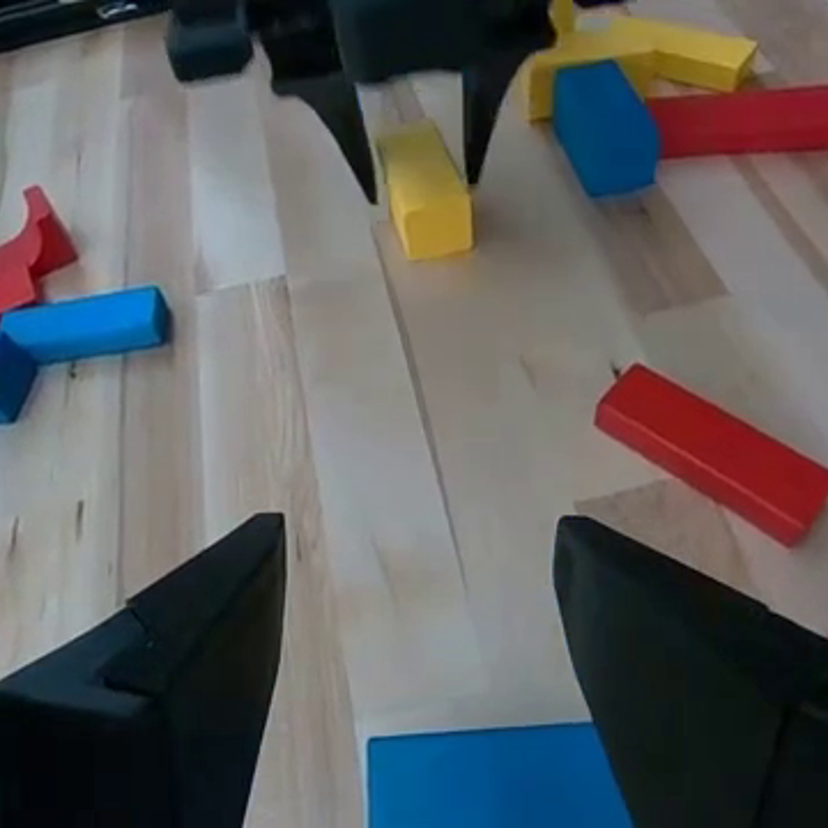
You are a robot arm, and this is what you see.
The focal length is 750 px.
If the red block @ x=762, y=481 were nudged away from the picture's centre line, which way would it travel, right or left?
right

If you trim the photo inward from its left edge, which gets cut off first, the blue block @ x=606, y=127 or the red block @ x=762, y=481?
the blue block

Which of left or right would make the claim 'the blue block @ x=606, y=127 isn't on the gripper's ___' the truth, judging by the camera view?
left

